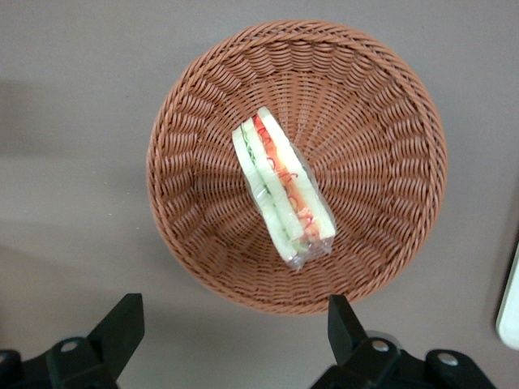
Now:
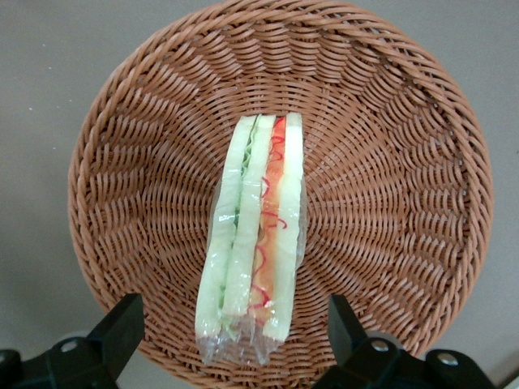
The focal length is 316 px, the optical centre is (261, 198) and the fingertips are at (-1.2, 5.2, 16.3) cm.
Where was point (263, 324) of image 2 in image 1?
[318, 233]
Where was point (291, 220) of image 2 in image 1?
[298, 170]
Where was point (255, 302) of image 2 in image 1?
[305, 224]
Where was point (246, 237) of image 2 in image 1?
[278, 195]
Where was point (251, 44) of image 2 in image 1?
[244, 64]
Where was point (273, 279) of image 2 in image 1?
[307, 206]
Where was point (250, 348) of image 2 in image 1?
[318, 248]
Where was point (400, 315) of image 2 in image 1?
[400, 225]
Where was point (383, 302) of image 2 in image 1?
[386, 220]
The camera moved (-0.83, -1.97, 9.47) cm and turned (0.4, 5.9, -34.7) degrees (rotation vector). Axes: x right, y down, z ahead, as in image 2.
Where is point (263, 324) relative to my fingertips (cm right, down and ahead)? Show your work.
Same point in image 1: (318, 233)
Lens distortion: small
Without the rotation = (318, 233) rotated by (-0.4, -5.9, 34.7) degrees = (257, 251)
Disparity in y = 251 - 324 = -73 px
Pixels from centre = 251 - 198 = 53 px
Depth = (focal length × move down - pixels from centre × move ahead) / disparity = (316 × (-1.97) - 53 × 9.47) / (-73) = (-622.52 - 501.91) / (-73) = -1124.43 / (-73) = 15.4 cm
Right of the camera = (x - centre x) × depth / focal length = (263 - 261) × 15.4 / 316 = 0.1 cm
Down from the camera = (y - centre y) × depth / focal length = (324 - 198) × 15.4 / 316 = 6.1 cm
Offset = (right, down, depth) - fingertips = (0.1, 6.1, 15.4) - (-1.2, 5.2, 16.3) = (1.3, 0.9, -0.9) cm
Would closing now pinch that exact spot? yes
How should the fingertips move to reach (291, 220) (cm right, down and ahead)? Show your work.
Same point in image 1: (298, 170)
Lens distortion: small
Without the rotation = (298, 170) rotated by (-0.4, -5.9, 34.7) degrees = (276, 189)
Disparity in y = 189 - 220 = -31 px
Pixels from centre = 189 - 198 = -9 px
Depth = (focal length × move down - pixels from centre × move ahead) / disparity = (316 × (-1.97) - (-9) × 9.47) / (-31) = (-622.52 - (-85.23)) / (-31) = -537.29 / (-31) = 17.3 cm
Right of the camera = (x - centre x) × depth / focal length = (291 - 261) × 17.3 / 316 = 1.6 cm
Down from the camera = (y - centre y) × depth / focal length = (220 - 198) × 17.3 / 316 = 1.2 cm
Offset = (right, down, depth) - fingertips = (1.6, 1.2, 17.3) - (-1.2, 5.2, 16.3) = (2.8, -4.0, 1.0) cm
Would closing now pinch that exact spot? no
